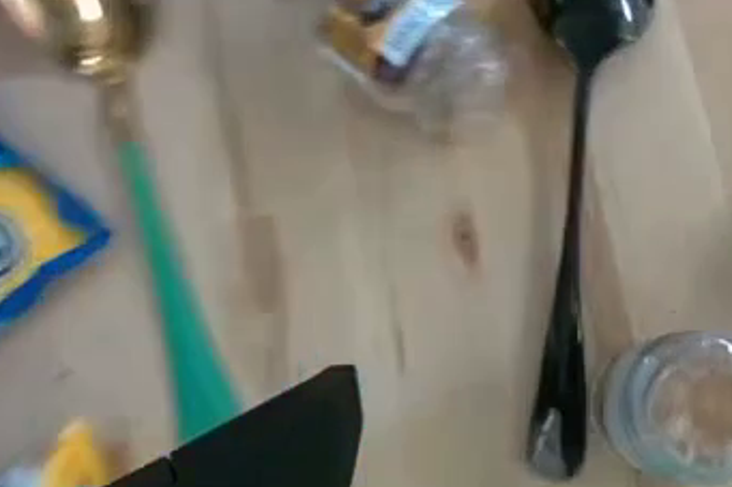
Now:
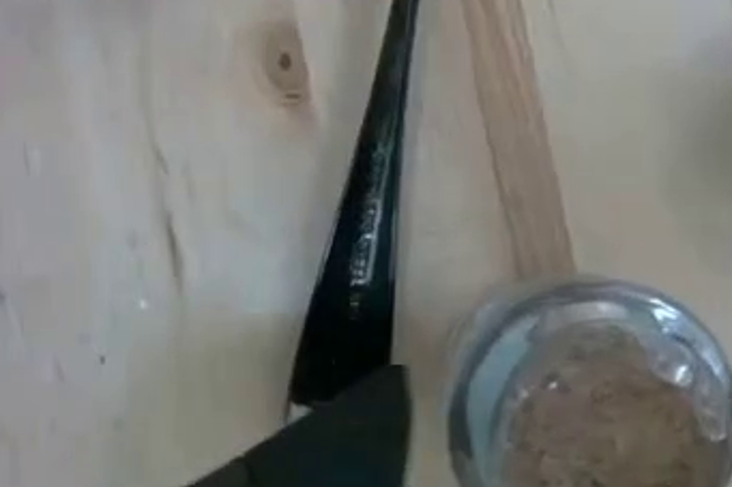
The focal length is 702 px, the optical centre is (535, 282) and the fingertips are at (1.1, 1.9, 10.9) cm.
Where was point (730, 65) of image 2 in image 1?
[724, 231]
